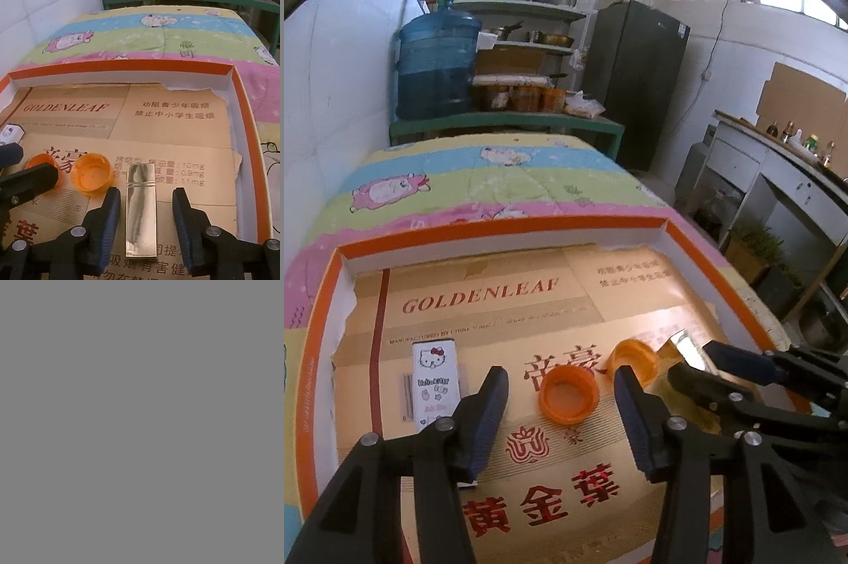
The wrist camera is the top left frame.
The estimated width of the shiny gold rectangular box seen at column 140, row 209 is 0.017 m.
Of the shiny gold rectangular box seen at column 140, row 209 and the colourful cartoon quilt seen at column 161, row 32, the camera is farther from the colourful cartoon quilt.
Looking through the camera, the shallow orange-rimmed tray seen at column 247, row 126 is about 0.139 m away.
